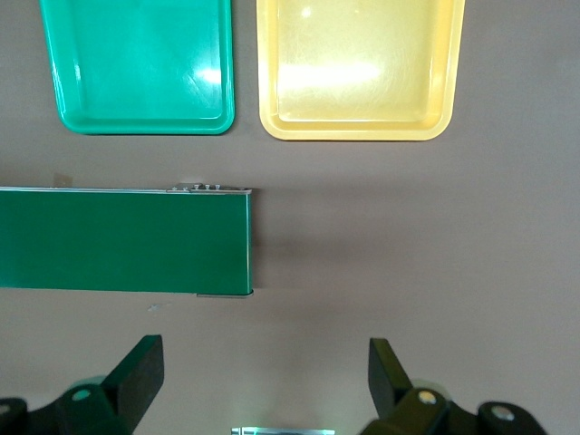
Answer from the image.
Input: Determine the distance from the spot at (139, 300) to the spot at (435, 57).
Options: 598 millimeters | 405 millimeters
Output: 598 millimeters
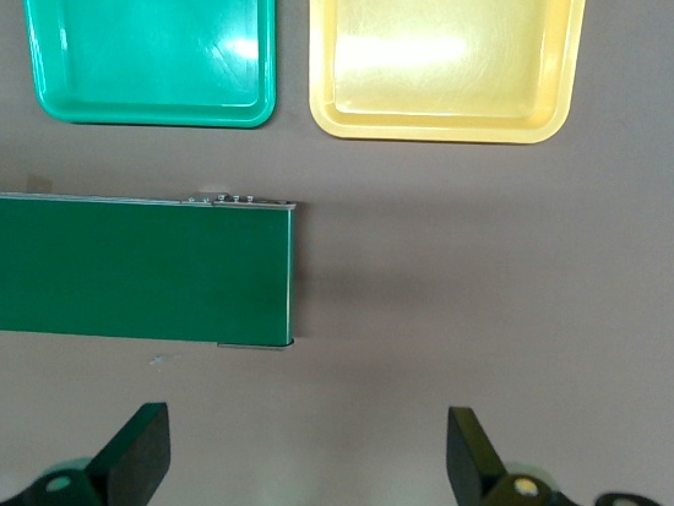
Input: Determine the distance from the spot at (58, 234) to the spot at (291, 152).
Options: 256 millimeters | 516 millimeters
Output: 256 millimeters
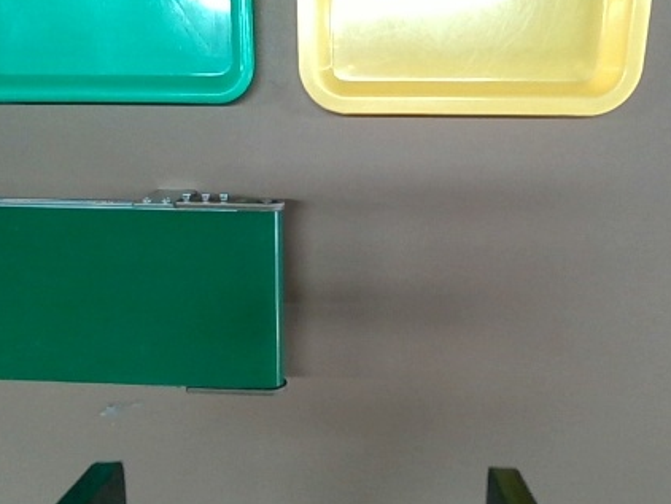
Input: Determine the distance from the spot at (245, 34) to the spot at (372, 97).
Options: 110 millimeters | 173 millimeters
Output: 110 millimeters
